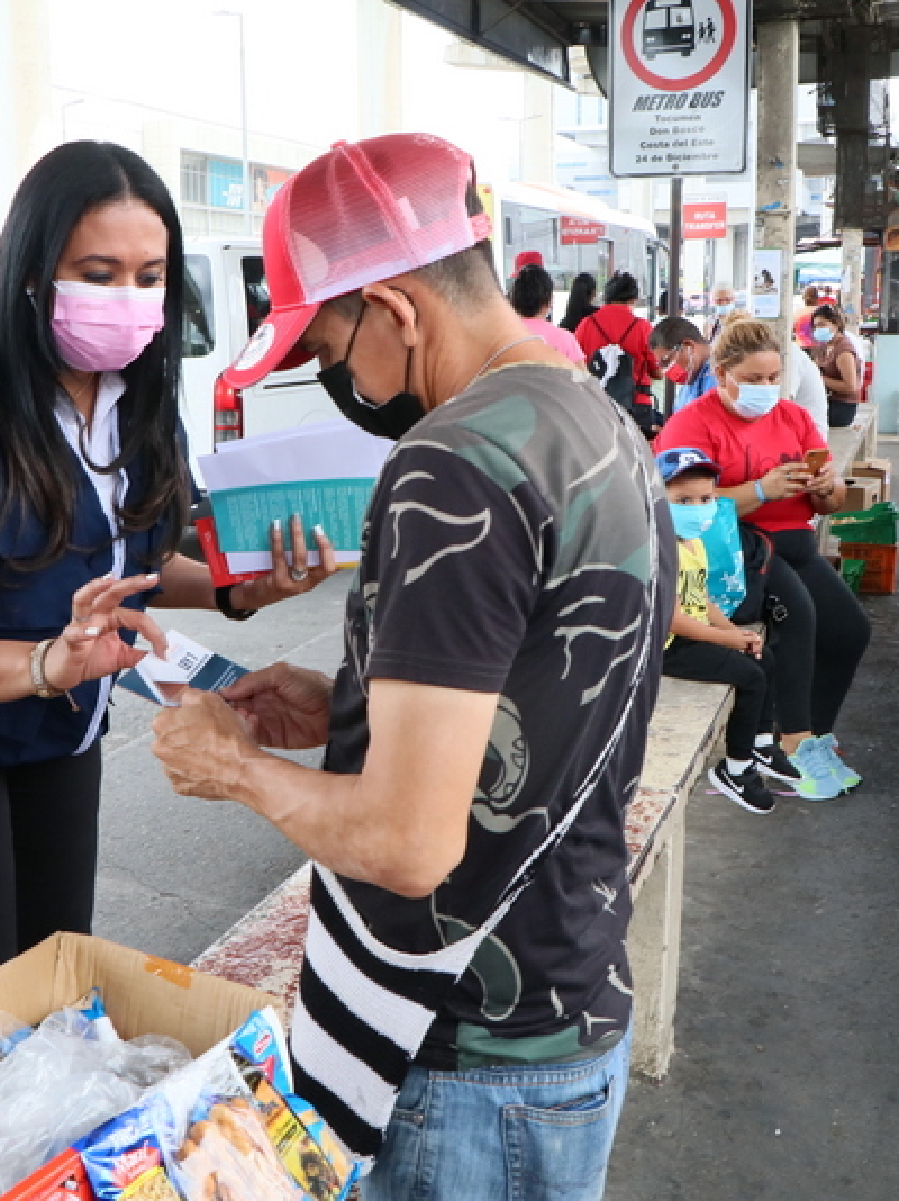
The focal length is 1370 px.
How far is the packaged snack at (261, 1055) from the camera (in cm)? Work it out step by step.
Edges: (251, 1012), (290, 1091)
Physical span ≈ 8.8 cm
Span in pixels = sqrt((290 - 251)^2 + (1091 - 1012)^2) = 88 px
Depth = focal length * physical span / span in pixels = 1370 * 8.8 / 88 = 137.0 cm
